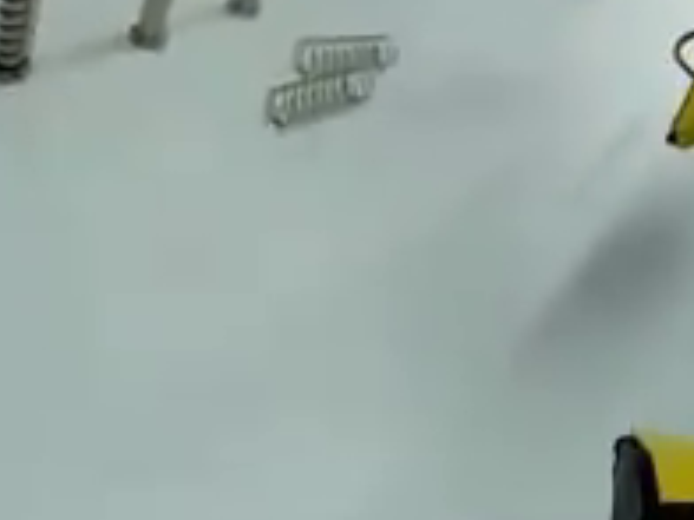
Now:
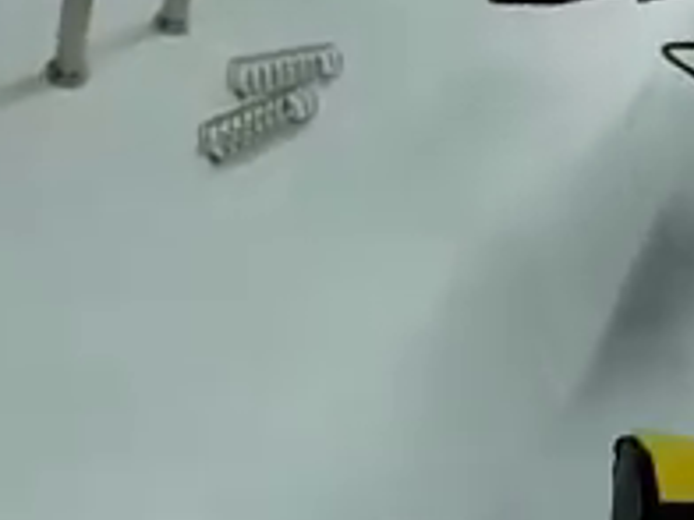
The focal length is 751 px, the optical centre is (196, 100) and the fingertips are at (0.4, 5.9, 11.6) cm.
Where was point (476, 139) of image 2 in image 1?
[514, 132]
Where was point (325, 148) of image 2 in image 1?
[379, 127]
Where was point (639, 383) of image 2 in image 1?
[654, 373]
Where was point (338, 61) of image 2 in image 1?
[393, 52]
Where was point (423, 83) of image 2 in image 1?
[471, 78]
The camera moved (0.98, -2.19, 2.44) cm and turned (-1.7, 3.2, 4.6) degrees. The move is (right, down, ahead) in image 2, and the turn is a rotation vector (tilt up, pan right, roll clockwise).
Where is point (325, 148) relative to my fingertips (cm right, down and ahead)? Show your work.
Same point in image 1: (379, 127)
Lens distortion: small
With the camera's turn undone = (379, 127) rotated by (1.7, -3.2, -4.6) degrees = (336, 92)
Parallax in y = 92 - 148 = -56 px
Pixels from centre = 92 - 100 = -8 px
Depth = (focal length · move down - pixels from centre · move ahead) / parallax = (751 · (-2.19) - (-8) · 2.44) / (-56) = (-1644.69 - (-19.52)) / (-56) = -1625.17 / (-56) = 29.0 cm
Right of the camera = (x - centre x) · depth / focal length = (325 - 196) · 29.0 / 751 = 5.0 cm
Down from the camera = (y - centre y) · depth / focal length = (148 - 100) · 29.0 / 751 = 1.9 cm
From the fingertips = (right, down, depth) - fingertips = (5.0, 1.9, 29.0) - (0.4, 5.9, 11.6) = (4.6, -4.0, 17.4) cm
Is that point where the fingertips would close? no
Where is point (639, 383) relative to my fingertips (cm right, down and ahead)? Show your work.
Same point in image 1: (654, 373)
Lens distortion: too large to triangulate
Estimated depth ≈ 22.1 cm
Right of the camera ≈ 15.9 cm
Down from the camera ≈ 10.1 cm
From the fingertips = (right, down, depth) - fingertips = (15.9, 10.1, 22.1) - (0.4, 5.9, 11.6) = (15.5, 4.2, 10.5) cm
Is that point where the fingertips would close? no
